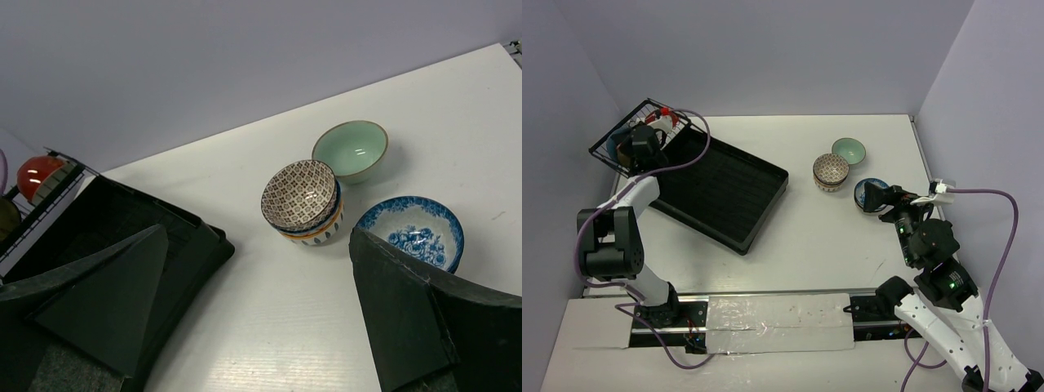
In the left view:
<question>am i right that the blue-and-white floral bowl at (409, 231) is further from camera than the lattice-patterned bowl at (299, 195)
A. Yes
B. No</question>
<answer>B</answer>
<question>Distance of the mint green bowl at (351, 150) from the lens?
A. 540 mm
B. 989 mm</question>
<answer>A</answer>
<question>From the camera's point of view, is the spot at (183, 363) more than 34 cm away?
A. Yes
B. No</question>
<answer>A</answer>
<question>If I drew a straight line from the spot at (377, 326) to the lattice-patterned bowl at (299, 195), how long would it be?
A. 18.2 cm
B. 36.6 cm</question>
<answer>B</answer>
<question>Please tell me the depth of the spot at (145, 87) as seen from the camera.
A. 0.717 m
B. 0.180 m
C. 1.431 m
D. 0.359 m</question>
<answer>A</answer>
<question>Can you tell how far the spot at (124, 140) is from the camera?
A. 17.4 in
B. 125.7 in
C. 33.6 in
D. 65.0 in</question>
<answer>C</answer>
